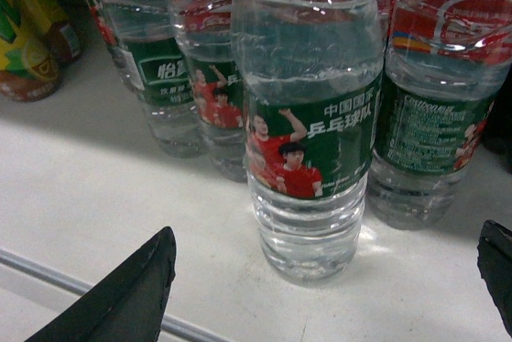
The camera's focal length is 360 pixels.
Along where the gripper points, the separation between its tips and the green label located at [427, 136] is 3.8 in.
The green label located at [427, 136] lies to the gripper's right.
